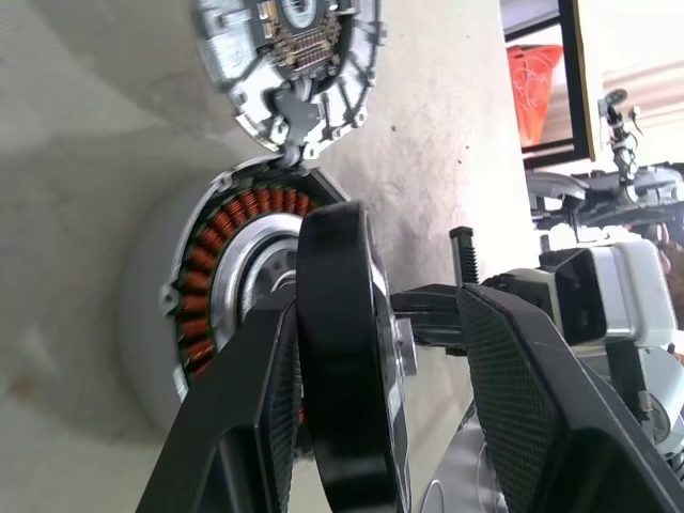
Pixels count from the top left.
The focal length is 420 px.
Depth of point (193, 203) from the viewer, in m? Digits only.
0.11
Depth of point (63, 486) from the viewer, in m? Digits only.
0.10
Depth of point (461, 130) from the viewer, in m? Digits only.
0.37
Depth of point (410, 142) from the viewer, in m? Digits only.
0.28
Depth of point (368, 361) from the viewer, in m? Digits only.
0.08
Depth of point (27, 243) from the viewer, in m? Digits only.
0.10
